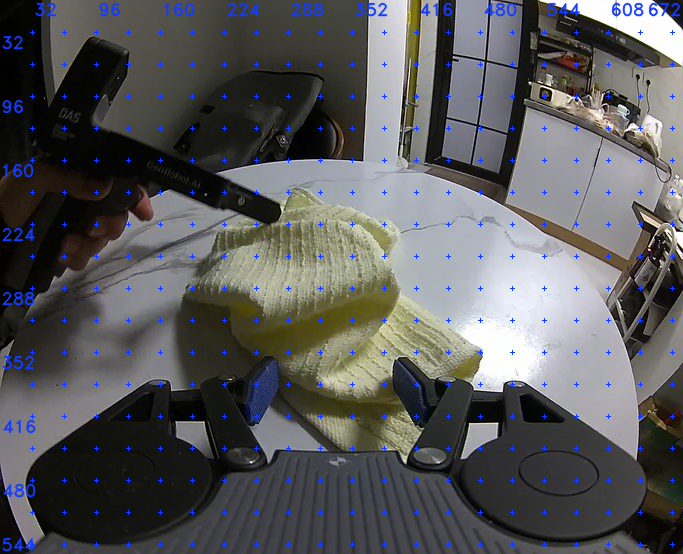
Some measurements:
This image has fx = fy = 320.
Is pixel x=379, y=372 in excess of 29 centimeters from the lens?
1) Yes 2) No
2
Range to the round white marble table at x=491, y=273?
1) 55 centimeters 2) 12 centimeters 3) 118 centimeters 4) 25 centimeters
4
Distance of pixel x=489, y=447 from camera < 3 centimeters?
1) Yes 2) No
2
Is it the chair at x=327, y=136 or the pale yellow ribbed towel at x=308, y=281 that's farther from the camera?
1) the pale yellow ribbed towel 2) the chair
2
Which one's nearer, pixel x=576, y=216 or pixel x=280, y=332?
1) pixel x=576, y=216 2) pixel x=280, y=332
2
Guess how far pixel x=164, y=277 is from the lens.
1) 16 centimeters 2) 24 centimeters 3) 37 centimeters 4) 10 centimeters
2
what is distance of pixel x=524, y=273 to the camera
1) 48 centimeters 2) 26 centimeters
2
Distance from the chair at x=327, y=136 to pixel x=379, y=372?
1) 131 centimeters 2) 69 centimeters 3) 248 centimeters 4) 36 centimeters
2
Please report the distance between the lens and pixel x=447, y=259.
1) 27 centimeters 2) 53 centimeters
1
